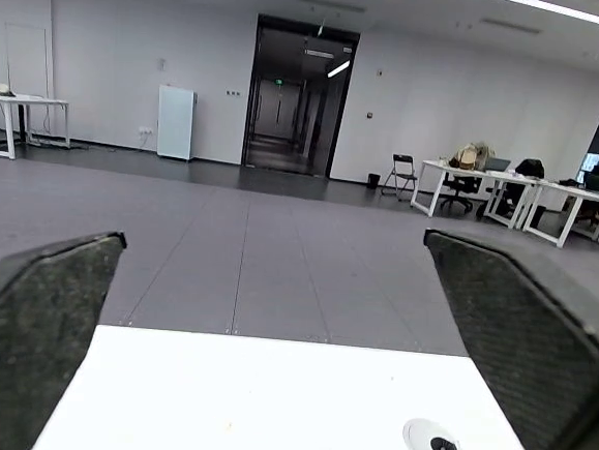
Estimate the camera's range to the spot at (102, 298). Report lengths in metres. roughly 0.085 m
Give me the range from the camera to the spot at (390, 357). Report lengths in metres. roughly 0.451 m
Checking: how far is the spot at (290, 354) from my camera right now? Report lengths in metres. roughly 0.419 m
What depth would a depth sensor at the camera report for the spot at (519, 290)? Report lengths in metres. roughly 0.063 m
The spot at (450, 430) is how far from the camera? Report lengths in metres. roughly 0.356 m
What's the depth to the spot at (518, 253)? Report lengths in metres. roughly 0.068 m
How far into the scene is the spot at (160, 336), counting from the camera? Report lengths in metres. roughly 0.402 m
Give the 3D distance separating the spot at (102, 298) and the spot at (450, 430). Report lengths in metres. roughly 0.410 m
